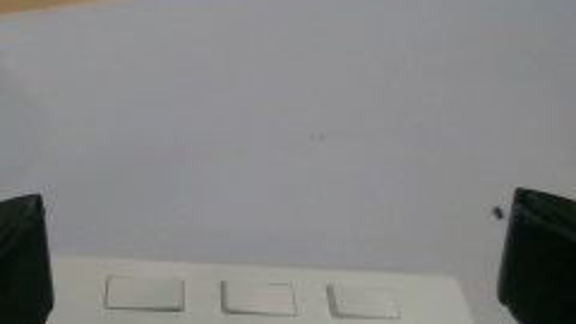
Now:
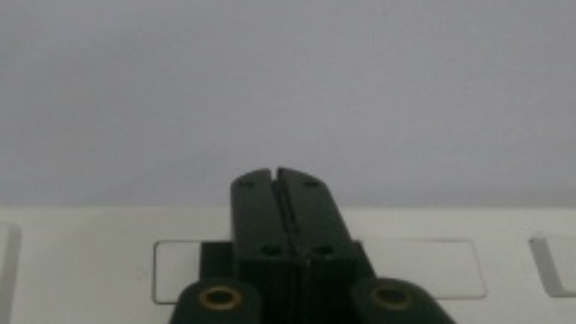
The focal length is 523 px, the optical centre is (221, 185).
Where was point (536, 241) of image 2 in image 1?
[329, 287]
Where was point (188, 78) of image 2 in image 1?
[138, 187]
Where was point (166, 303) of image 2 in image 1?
[113, 308]
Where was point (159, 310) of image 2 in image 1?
[108, 312]
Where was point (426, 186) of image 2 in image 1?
[283, 261]
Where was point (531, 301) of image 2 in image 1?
[321, 319]
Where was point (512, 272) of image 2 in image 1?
[313, 303]
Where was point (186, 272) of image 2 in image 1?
[126, 293]
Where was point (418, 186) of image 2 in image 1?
[278, 260]
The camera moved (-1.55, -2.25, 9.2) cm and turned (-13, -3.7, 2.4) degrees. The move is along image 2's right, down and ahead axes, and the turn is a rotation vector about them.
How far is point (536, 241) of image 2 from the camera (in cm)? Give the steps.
In image 1: (329, 287)
Lens distortion: small
With the camera's turn undone = (329, 287) rotated by (13, 3.7, -2.4) degrees = (364, 162)
Parallax in x = 364 - 536 = -172 px
Pixels from centre = 364 - 221 = 143 px
Depth = (focal length * move right - pixels from centre * move ahead) / parallax = (523 * (-1.55) - 143 * 9.2) / (-172) = (-810.65 - 1315.6) / (-172) = -2126.25 / (-172) = 12.4 cm
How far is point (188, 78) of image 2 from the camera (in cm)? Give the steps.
In image 1: (138, 187)
Lens distortion: small
With the camera's turn undone = (138, 187) rotated by (13, 3.7, -2.4) degrees = (168, 70)
Parallax in x = 168 - 188 = -20 px
Pixels from centre = 168 - 221 = -53 px
Depth = (focal length * move right - pixels from centre * move ahead) / parallax = (523 * (-1.55) - (-53) * 9.2) / (-20) = (-810.65 - (-487.6)) / (-20) = -323.05 / (-20) = 16.2 cm
